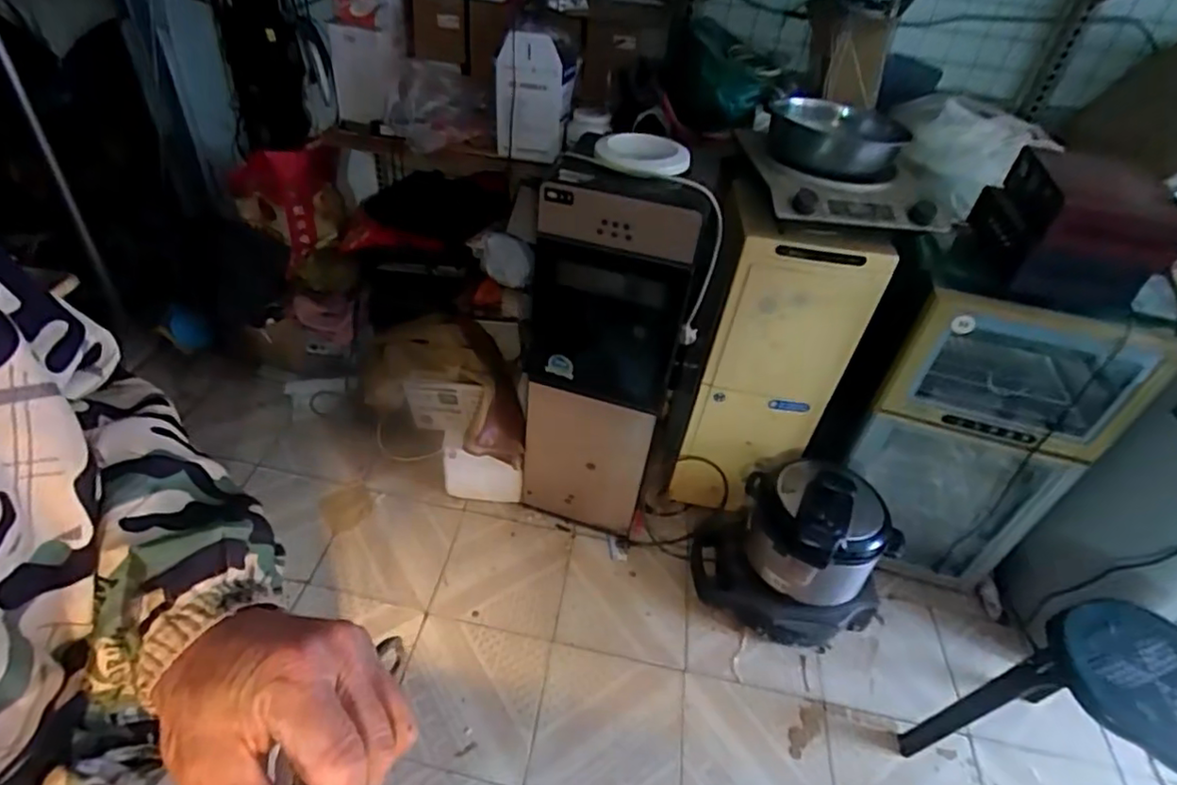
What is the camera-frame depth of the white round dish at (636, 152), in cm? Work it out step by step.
Edge pixels: (593, 150), (690, 160)
Physical span across the line of sight ≈ 17.3 cm
Apparent span = √((690 − 593)² + (160 − 150)²) = 98 px
Focal length ≈ 620 px
Depth = focal length × physical span / apparent span = 620 × 17.3 / 98 = 109.4 cm
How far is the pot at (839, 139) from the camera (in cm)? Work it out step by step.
Edge pixels: (767, 107), (912, 137)
Physical span across the line of sight ≈ 25.6 cm
Apparent span = √((912 − 767)² + (137 − 107)²) = 148 px
Depth = focal length × physical span / apparent span = 620 × 25.6 / 148 = 107.2 cm
